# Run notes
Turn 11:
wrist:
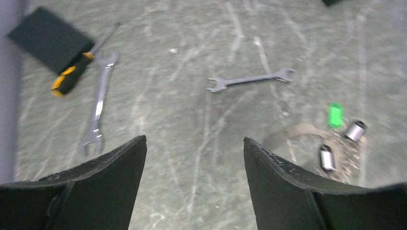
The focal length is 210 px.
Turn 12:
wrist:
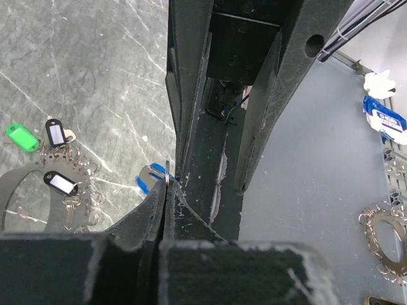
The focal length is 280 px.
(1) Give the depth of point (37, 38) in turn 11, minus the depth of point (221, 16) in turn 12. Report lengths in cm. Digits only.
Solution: 28.0
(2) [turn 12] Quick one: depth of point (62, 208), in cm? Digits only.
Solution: 34.9
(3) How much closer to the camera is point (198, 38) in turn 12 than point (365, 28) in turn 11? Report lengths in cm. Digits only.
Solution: 30.8
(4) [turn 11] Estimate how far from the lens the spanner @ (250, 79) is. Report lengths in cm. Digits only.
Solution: 40.8
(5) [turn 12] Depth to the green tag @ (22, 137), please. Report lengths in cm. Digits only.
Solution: 35.6
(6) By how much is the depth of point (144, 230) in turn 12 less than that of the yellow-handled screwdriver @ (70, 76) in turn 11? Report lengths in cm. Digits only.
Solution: 32.2
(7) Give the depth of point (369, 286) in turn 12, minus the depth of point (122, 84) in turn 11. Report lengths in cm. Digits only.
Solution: 11.7
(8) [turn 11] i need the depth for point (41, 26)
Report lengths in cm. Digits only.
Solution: 43.4
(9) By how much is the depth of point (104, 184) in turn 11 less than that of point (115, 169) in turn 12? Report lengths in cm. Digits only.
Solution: 31.6
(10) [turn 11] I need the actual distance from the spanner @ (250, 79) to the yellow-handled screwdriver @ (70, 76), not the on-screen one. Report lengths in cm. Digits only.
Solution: 35.3
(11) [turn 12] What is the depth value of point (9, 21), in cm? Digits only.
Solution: 41.8
